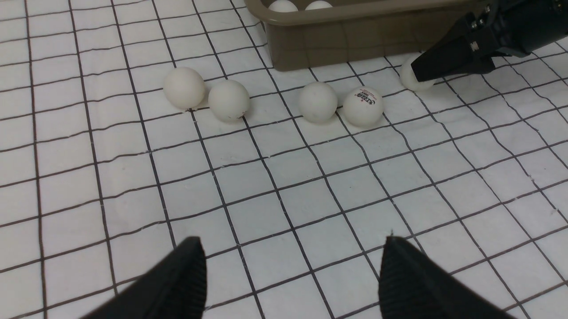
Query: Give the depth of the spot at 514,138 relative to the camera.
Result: 43.2 centimetres
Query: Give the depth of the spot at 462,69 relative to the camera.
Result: 37.9 centimetres
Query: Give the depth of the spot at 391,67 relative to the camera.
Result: 48.3 centimetres
